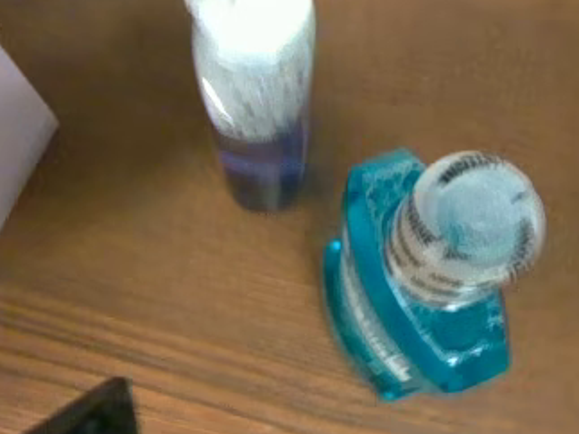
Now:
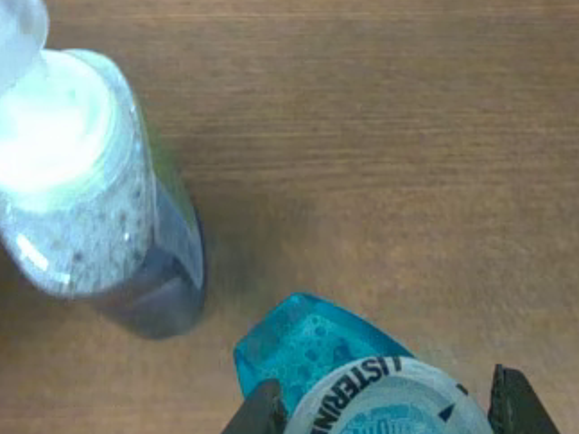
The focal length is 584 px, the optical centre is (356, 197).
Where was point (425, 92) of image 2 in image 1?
[515, 75]
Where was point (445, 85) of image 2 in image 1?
[533, 74]
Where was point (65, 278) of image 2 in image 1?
[234, 121]
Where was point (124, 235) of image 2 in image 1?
[284, 106]
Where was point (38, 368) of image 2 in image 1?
[154, 209]
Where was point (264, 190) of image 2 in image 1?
[363, 120]
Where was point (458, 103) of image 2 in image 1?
[540, 91]
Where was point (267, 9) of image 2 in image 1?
out of view
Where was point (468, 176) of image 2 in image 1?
[534, 154]
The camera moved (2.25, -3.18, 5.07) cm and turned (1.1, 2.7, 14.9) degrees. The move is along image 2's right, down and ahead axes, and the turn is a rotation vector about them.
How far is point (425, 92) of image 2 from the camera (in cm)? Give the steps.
In image 1: (515, 75)
Lens distortion: small
Corrected for the turn = (515, 75) rotated by (-1.1, -2.7, -14.9) degrees = (451, 55)
Parallax in y = 55 - 92 = -37 px
Pixels from centre = 55 - 197 = -142 px
Depth = (focal length · move down - pixels from centre · move ahead) / parallax = (584 · (-3.18) - (-142) · 5.07) / (-37) = (-1857.12 - (-719.94)) / (-37) = -1137.18 / (-37) = 30.7 cm
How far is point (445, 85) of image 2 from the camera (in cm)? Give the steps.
In image 1: (533, 74)
Lens distortion: small
Corrected for the turn = (533, 74) rotated by (-1.1, -2.7, -14.9) degrees = (468, 50)
Parallax in y = 50 - 85 = -35 px
Pixels from centre = 50 - 197 = -147 px
Depth = (focal length · move down - pixels from centre · move ahead) / parallax = (584 · (-3.18) - (-147) · 5.07) / (-35) = (-1857.12 - (-745.29)) / (-35) = -1111.83 / (-35) = 31.8 cm
